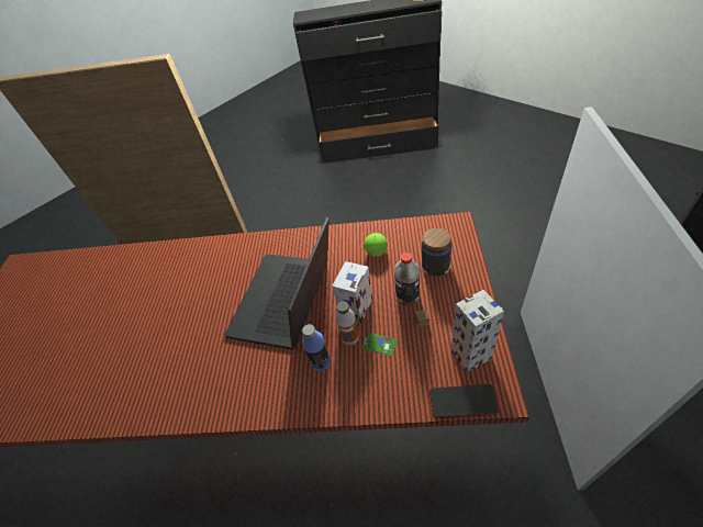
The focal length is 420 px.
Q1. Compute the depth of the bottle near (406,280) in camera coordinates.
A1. 1.129 meters

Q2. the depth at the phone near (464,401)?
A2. 1.007 meters

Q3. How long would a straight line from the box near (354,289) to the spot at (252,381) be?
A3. 0.370 meters

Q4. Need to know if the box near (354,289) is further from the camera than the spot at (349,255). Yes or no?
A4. No

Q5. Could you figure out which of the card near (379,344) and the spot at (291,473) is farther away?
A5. The spot at (291,473)

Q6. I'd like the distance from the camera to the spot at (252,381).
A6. 1.121 meters

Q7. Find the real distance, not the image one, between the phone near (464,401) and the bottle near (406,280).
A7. 0.333 meters

